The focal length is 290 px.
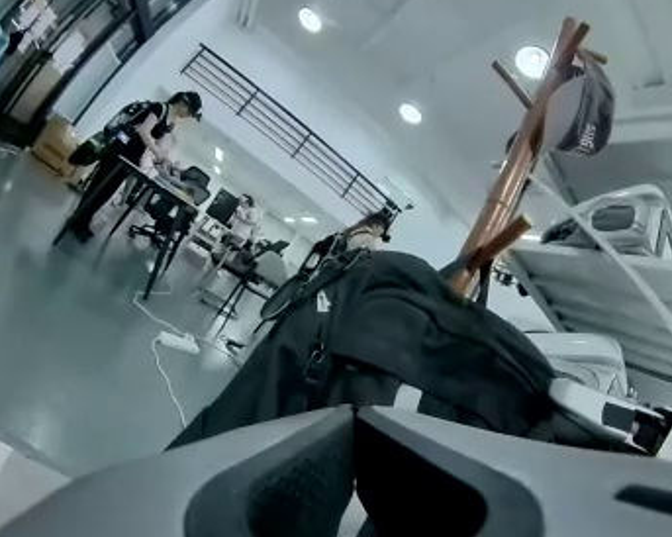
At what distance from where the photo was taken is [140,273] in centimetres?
226.5

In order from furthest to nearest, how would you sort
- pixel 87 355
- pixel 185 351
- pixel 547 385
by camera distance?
pixel 185 351
pixel 87 355
pixel 547 385

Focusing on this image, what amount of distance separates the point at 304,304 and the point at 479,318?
0.567 feet

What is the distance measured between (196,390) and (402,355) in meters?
1.37

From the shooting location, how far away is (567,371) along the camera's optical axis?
20.32 inches

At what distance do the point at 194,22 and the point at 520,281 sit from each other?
611.0cm

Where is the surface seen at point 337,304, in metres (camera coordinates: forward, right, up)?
(0.204, 0.001, -0.025)

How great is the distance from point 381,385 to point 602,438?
185mm

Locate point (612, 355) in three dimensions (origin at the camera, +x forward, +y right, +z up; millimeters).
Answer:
(484, 599, -194)

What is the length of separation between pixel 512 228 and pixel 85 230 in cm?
280.1

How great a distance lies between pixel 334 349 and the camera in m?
0.20

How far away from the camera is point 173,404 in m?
1.08

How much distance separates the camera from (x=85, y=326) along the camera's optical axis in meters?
1.14

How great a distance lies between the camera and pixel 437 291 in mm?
256

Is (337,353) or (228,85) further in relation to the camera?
(228,85)

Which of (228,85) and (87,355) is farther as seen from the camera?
(228,85)

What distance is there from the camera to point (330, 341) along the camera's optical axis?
0.655 feet

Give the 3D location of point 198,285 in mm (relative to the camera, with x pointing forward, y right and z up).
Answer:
(3148, -1535, -188)

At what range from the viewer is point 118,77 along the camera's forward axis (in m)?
3.43

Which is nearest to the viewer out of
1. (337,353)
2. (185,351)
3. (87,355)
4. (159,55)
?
(337,353)

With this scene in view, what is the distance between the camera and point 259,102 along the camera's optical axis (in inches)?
205.64

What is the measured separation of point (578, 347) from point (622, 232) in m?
0.28

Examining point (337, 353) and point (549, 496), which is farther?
point (337, 353)
